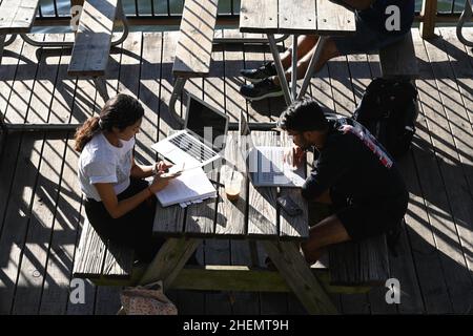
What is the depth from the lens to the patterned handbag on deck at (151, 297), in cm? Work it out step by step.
Edge pixels: (117, 312), (177, 313)
Physical size across the view ≈ 31.7 cm
Apparent size = √((177 − 117)² + (313 − 312)²) = 60 px
Focal length ≈ 740 px
Depth = focal length × physical size / apparent size = 740 × 31.7 / 60 = 391.0 cm
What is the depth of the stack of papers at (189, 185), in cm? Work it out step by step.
Edge pixels: (155, 195), (211, 182)
Physical size across the view ≈ 29.3 cm
Apparent size = √((211 − 155)² + (195 − 182)²) = 57 px
Depth = focal length × physical size / apparent size = 740 × 29.3 / 57 = 380.4 cm
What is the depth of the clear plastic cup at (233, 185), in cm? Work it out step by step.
Edge pixels: (232, 168), (232, 201)
Physical size across the view ≈ 17.2 cm
Apparent size = 201 − 168 = 33 px
Depth = focal length × physical size / apparent size = 740 × 17.2 / 33 = 385.7 cm
